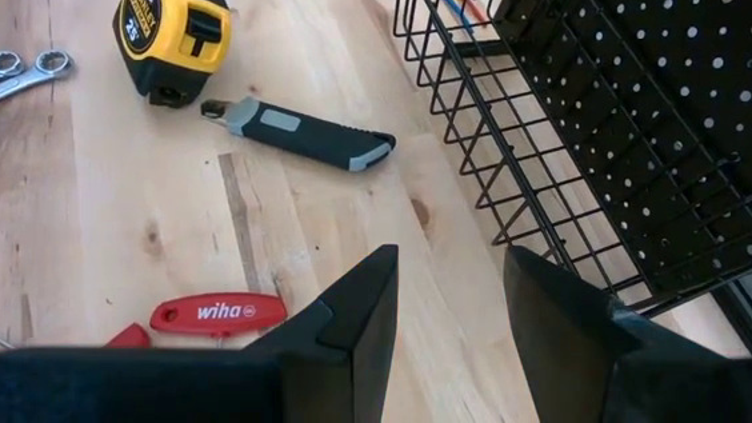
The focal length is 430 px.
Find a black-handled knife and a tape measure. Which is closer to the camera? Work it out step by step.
Black-handled knife: at (338, 144), depth ≈ 32.8 cm
Tape measure: at (172, 16), depth ≈ 28.3 cm
Depths: 28.3 < 32.8
Answer: tape measure
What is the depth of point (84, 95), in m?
0.321
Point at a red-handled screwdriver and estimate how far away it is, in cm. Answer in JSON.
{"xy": [216, 315], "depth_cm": 25.8}
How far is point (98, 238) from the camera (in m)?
0.276
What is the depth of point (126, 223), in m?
0.285
